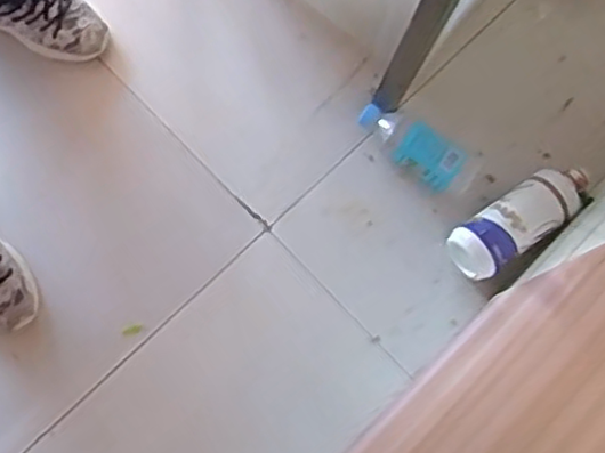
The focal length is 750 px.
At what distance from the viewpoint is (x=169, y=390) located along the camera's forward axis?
3.269ft

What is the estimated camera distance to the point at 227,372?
100.8 centimetres

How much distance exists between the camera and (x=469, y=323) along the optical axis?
1.038 m

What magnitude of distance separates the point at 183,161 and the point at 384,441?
477mm

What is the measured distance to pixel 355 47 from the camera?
1.122 meters

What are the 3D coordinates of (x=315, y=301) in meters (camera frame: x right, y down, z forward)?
(0.018, 0.104, 1.036)

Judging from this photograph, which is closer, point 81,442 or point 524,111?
point 81,442

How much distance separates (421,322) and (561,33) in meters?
0.526

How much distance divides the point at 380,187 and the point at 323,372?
0.274 metres

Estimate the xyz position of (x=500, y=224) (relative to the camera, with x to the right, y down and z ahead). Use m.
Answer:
(0.261, -0.003, 1.005)

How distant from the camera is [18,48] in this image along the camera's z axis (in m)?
1.072

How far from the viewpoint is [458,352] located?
1021 millimetres

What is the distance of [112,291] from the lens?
3.369ft

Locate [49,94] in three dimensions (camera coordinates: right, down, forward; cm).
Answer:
(-37.0, -19.4, 107.0)

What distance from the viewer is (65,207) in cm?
104.6

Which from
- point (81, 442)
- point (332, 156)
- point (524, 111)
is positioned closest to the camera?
point (81, 442)

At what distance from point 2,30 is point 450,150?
0.664 meters

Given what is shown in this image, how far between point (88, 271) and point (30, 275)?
79 millimetres

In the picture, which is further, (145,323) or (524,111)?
(524,111)

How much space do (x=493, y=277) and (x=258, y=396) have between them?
358 mm

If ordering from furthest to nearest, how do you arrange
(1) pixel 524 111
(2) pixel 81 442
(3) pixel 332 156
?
(1) pixel 524 111 > (3) pixel 332 156 > (2) pixel 81 442

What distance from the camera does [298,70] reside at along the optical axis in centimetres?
113.0

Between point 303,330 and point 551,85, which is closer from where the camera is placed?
point 303,330
